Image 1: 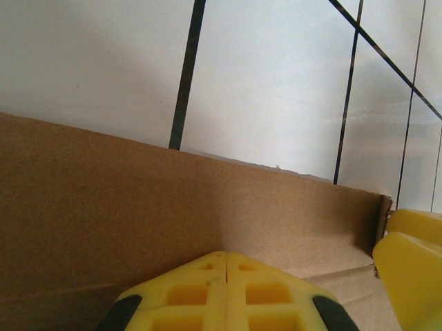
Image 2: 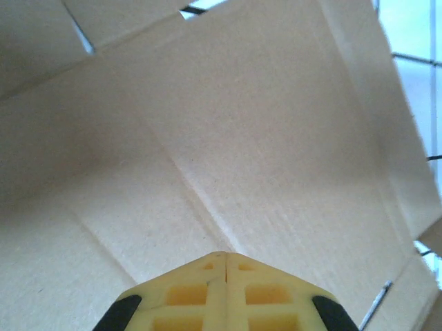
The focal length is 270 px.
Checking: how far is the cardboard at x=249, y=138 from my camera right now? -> Around 6.7 in
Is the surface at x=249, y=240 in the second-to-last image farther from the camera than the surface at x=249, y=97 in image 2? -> Nope
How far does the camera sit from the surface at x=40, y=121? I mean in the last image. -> Around 4.6 in
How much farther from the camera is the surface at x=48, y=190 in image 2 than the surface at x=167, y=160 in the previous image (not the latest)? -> 1.6 in
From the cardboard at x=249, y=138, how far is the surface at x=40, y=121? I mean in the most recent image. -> Around 4.3 in
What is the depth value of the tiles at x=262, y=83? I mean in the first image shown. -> Around 4.1 in
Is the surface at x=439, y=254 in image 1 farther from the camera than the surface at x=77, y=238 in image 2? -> Nope
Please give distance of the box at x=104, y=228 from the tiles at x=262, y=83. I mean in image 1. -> Around 3.0 in
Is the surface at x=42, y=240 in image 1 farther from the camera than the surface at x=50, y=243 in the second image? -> Nope
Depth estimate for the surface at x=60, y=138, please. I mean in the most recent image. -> Around 4.7 in
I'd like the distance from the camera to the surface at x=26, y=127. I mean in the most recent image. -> Around 4.5 in
